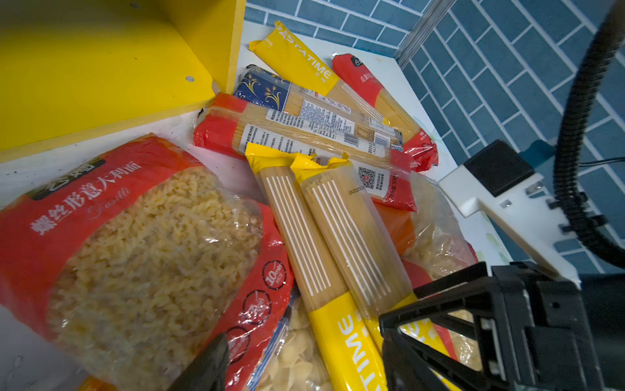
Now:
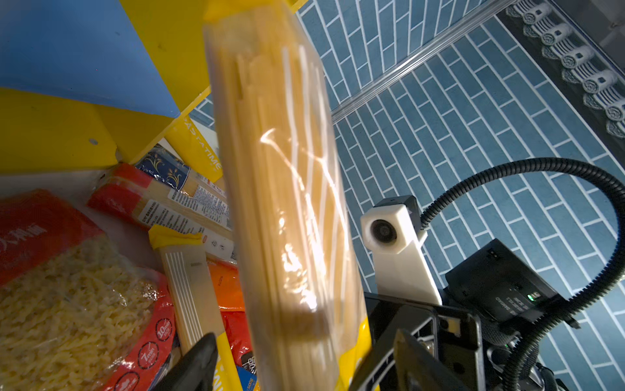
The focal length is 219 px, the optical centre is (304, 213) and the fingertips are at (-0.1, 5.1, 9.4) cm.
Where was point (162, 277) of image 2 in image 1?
[267, 209]
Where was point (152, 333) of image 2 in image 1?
[258, 279]
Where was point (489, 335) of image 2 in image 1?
out of view
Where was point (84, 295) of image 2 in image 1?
[183, 233]
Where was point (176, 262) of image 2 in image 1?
[282, 187]
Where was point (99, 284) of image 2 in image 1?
[198, 221]
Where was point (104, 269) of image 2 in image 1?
[201, 203]
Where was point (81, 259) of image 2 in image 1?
[178, 194]
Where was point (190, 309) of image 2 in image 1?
[306, 246]
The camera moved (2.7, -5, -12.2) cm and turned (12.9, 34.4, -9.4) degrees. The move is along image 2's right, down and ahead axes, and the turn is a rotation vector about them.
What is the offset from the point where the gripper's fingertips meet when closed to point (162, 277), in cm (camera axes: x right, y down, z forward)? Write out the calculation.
Match in image 1: (267, 209)
Lens distortion: small
Corrected for the turn = (267, 209) rotated by (-12.9, -34.4, 9.4) degrees = (86, 246)
Parallax in x = 86 - 162 = -76 px
Pixels from centre = 86 - 304 = -218 px
Depth = (focal length * move right - pixels from centre * move ahead) / parallax = (219 * 2.7 - (-218) * (-12.2)) / (-76) = (591.3 - 2659.6) / (-76) = -2068.3 / (-76) = 27.2 cm
Right of the camera ≈ -17.5 cm
Down from the camera ≈ 7.3 cm
Offset = (right, down, depth) - fingertips = (-17.5, 7.3, 27.2) - (-0.1, 5.1, 9.4) = (-17.4, 2.2, 17.8) cm
Between the fingers? no
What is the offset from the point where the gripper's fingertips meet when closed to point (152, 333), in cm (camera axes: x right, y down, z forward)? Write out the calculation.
Match in image 1: (258, 279)
Lens distortion: small
Corrected for the turn = (258, 279) rotated by (-12.9, -34.4, 9.4) degrees = (27, 358)
Parallax in x = 27 - 152 = -125 px
Pixels from centre = 27 - 304 = -277 px
Depth = (focal length * move right - pixels from centre * move ahead) / parallax = (219 * 2.7 - (-277) * (-12.2)) / (-125) = (591.3 - 3379.4) / (-125) = -2788.1 / (-125) = 22.3 cm
Right of the camera ≈ -15.4 cm
Down from the camera ≈ 11.3 cm
Offset = (right, down, depth) - fingertips = (-15.4, 11.3, 22.3) - (-0.1, 5.1, 9.4) = (-15.3, 6.2, 12.9) cm
Between the fingers? no
